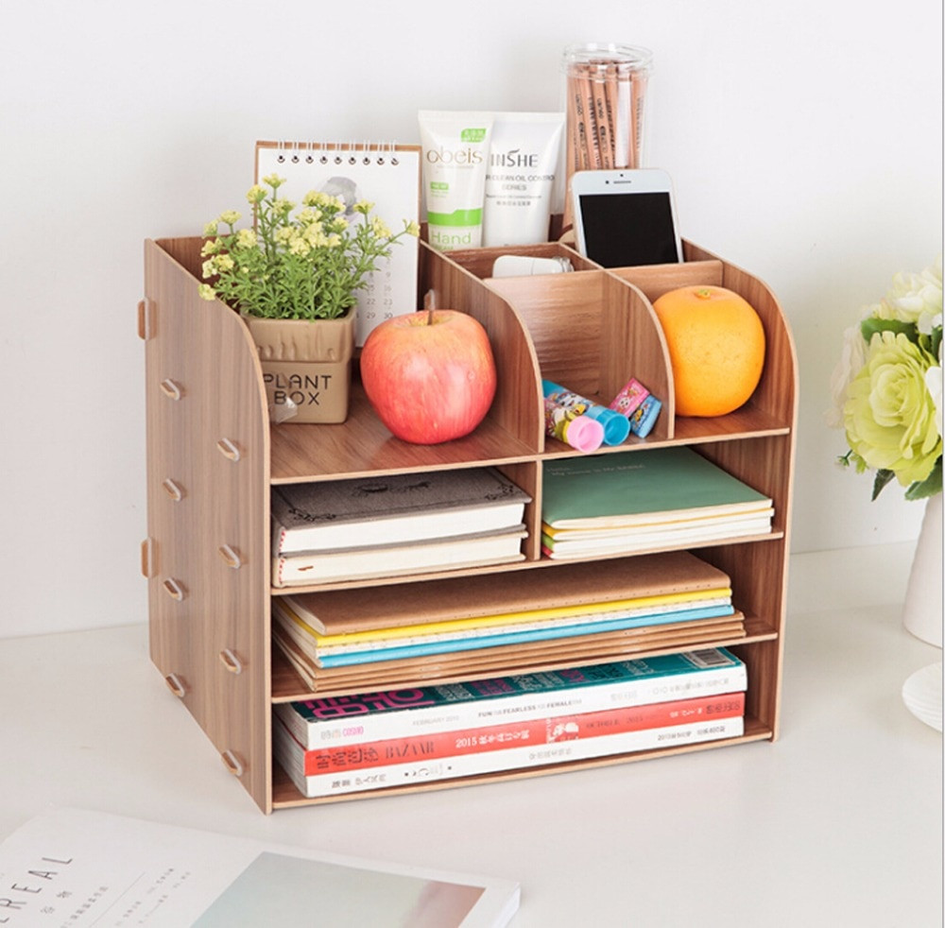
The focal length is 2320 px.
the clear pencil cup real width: 0.05m
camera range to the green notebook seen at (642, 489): 1.44m
